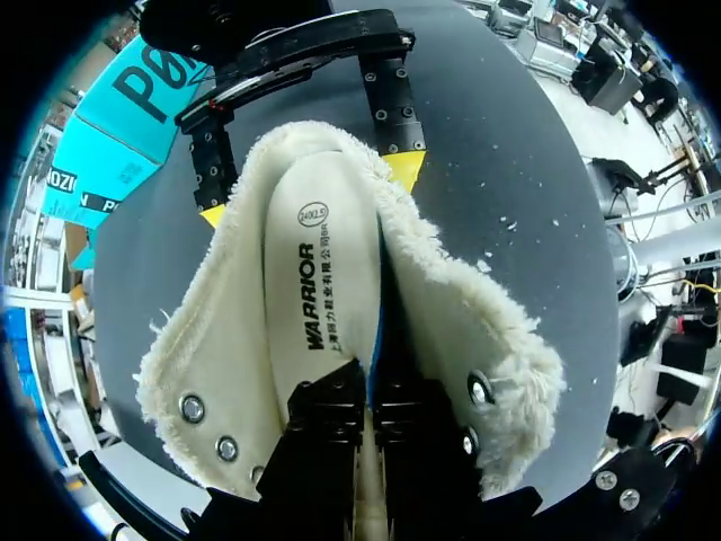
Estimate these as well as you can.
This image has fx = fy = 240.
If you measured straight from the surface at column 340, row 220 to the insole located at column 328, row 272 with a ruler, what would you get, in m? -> approx. 0.02 meters
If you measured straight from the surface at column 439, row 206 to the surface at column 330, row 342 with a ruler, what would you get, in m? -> approx. 0.10 meters
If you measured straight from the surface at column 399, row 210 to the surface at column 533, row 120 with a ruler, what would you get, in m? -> approx. 0.18 meters
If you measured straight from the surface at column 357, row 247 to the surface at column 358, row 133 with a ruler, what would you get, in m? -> approx. 0.10 meters
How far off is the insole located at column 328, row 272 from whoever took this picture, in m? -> approx. 0.10 meters
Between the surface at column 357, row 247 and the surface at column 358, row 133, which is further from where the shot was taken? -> the surface at column 358, row 133
